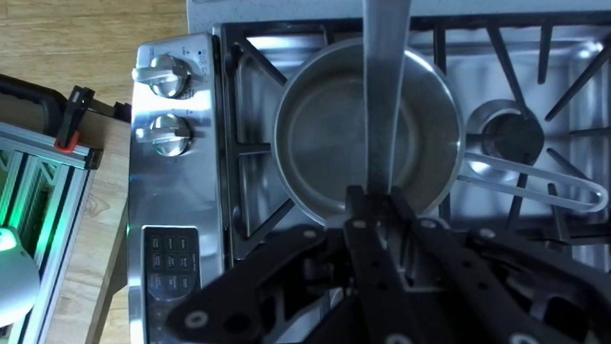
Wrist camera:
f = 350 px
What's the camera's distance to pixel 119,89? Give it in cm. Somewhere near 129.8 cm.
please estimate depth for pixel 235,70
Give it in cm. Roughly 43.3 cm from the viewpoint.
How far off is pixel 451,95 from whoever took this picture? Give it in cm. 30.9 cm or so.
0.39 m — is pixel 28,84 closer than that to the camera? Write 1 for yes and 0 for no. 0
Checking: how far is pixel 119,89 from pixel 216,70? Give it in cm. It comes to 106.8 cm.
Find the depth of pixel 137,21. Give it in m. It's 1.291 m away.
